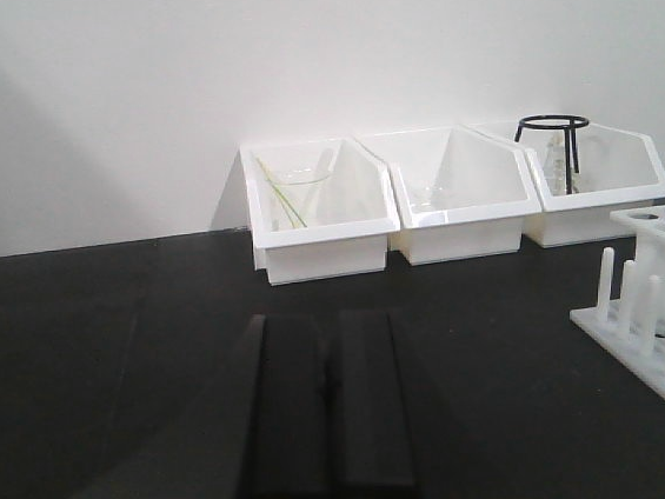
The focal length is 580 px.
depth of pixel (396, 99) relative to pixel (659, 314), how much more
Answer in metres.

0.353 m

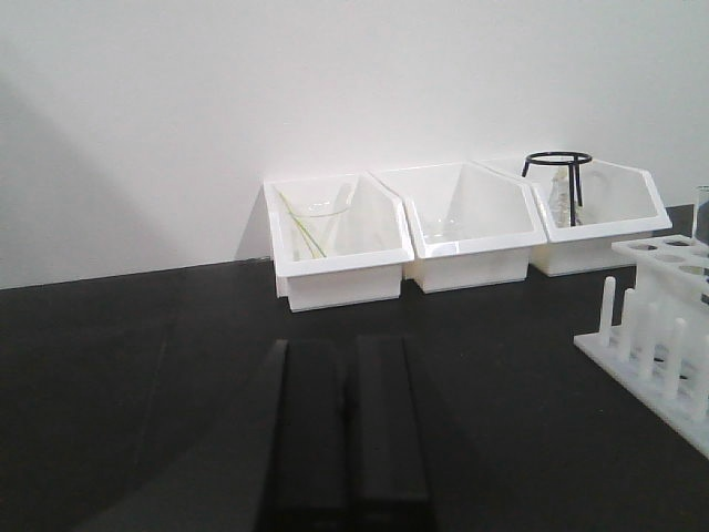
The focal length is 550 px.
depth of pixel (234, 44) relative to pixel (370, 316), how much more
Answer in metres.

0.124 m

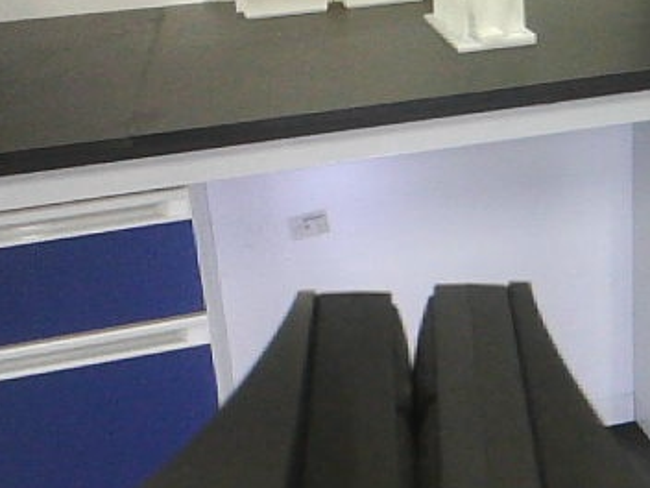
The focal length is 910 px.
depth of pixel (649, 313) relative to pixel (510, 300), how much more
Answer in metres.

1.346 m

